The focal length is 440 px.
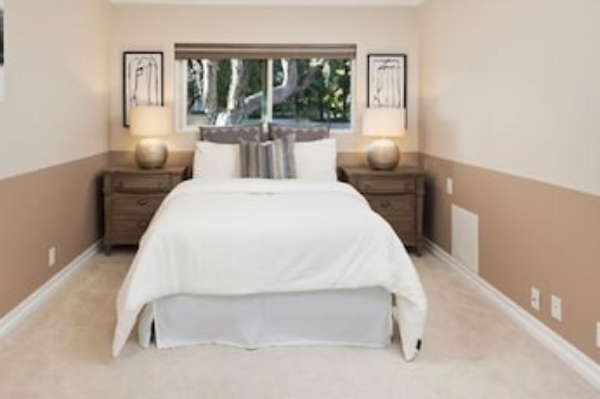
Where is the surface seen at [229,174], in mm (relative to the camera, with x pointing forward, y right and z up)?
(3825, -636, 247)

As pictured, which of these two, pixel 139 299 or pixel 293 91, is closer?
pixel 139 299

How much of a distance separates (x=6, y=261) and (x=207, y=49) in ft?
8.38

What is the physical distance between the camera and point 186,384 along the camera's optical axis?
7.13 ft

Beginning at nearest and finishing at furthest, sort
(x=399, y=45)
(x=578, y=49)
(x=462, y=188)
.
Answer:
(x=578, y=49)
(x=462, y=188)
(x=399, y=45)

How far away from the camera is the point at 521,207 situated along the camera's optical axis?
283 centimetres

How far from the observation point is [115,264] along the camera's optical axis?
3.68 m

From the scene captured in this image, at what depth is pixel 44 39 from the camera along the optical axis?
8.81 ft

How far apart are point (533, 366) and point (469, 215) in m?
1.25

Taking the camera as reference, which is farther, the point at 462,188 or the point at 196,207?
the point at 462,188

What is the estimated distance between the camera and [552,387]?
229cm

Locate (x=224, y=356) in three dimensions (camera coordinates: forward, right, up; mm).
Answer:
(2414, -411, -791)

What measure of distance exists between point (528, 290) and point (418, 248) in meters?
1.27

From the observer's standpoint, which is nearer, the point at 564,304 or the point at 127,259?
the point at 564,304

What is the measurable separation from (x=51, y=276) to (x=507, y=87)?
10.9 ft

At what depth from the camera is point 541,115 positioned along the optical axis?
2.56 meters

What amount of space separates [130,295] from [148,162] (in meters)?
1.95

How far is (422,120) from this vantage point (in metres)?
4.35

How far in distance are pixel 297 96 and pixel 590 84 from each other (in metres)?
2.65

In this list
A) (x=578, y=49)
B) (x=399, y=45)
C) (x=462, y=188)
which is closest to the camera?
(x=578, y=49)

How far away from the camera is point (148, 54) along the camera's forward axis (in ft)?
13.1

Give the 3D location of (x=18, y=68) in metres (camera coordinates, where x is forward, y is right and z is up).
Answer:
(2.41, -1.70, 0.79)

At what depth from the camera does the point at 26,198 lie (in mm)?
2658
